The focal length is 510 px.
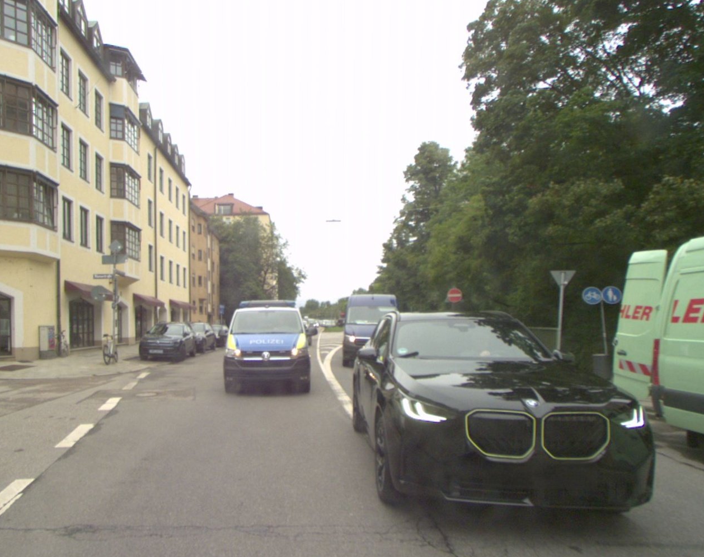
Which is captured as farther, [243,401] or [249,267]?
[249,267]

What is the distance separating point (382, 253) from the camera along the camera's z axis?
82968 mm

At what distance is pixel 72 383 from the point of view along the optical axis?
13.2 m

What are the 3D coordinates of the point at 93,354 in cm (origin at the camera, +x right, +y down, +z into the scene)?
(-1194, 344, 2152)

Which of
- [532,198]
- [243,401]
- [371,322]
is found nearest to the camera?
[243,401]

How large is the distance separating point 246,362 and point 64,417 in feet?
11.9

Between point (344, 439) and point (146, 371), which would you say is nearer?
point (344, 439)

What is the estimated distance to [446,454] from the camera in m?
3.70

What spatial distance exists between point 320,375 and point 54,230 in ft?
40.3

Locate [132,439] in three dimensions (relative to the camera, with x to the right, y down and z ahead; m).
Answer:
(-3.18, 2.32, 6.76)

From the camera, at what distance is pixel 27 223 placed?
55.5 ft

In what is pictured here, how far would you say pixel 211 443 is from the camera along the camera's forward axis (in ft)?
21.7

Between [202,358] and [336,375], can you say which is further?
[202,358]

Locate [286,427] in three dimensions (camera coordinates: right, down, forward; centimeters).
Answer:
(-104, 234, 777)

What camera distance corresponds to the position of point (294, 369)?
10.5 metres

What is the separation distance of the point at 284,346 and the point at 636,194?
15.9 metres

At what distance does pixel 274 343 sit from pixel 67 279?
46.9 feet

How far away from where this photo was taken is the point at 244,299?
65559 mm

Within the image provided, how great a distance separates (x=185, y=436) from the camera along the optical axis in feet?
22.9

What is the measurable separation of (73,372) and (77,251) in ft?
27.3

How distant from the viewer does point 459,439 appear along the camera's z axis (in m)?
3.78

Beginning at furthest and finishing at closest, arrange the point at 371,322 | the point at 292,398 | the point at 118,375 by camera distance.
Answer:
the point at 371,322
the point at 118,375
the point at 292,398

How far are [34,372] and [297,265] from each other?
65.8 metres
